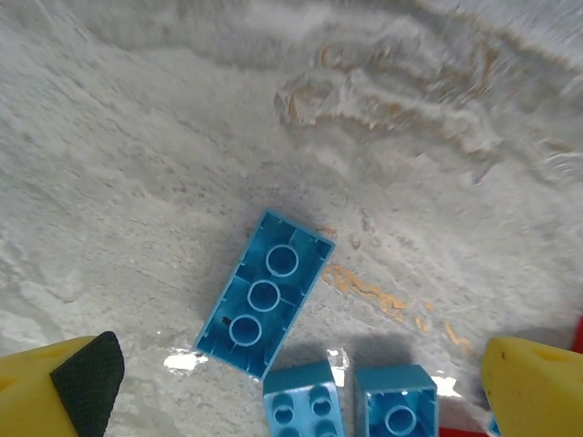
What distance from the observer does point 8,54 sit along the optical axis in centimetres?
15.7

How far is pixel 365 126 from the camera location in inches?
6.60

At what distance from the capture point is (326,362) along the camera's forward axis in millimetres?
174

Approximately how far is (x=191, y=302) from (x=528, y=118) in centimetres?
17.8

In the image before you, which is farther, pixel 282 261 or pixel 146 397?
pixel 146 397

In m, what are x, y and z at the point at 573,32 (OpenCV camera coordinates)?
(0.130, -0.085, 0.169)

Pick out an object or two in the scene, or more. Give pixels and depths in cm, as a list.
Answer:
- light blue brick [264, 293]: 15.5 cm

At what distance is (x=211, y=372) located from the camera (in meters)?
0.174

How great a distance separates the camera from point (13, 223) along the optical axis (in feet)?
0.537

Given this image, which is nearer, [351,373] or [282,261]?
[282,261]

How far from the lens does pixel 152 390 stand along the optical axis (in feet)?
0.569

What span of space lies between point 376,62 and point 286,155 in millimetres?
58

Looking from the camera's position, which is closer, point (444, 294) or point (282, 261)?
point (282, 261)

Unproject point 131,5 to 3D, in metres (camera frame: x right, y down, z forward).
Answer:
(-0.069, -0.092, 0.158)

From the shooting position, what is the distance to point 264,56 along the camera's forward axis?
16.3 cm

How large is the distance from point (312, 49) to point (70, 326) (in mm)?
166

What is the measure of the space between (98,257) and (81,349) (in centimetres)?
9.7

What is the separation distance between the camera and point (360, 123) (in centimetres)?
16.7
